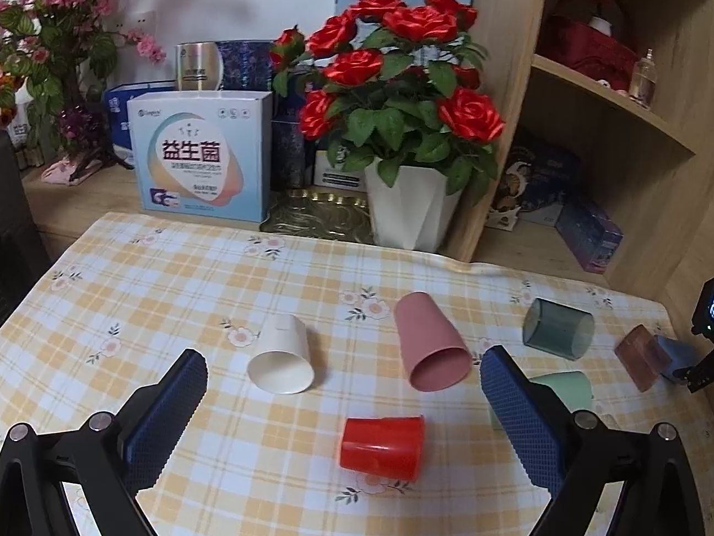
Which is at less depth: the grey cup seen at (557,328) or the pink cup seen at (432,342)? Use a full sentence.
Checking the grey cup seen at (557,328) against the pink cup seen at (432,342), the one with less depth is the pink cup.
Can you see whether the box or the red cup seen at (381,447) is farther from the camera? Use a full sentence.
Of the box and the red cup seen at (381,447), the one sitting further away is the box.
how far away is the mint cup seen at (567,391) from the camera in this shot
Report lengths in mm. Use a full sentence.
The distance between the camera and the mint cup seen at (567,391) comes out to 273 mm.
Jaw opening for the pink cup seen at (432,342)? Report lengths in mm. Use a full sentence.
A gripper closing on the pink cup seen at (432,342) needs an opening of about 63 mm.
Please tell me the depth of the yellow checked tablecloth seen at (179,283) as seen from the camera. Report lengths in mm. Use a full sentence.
Measured from the camera, the yellow checked tablecloth is 430 mm away.
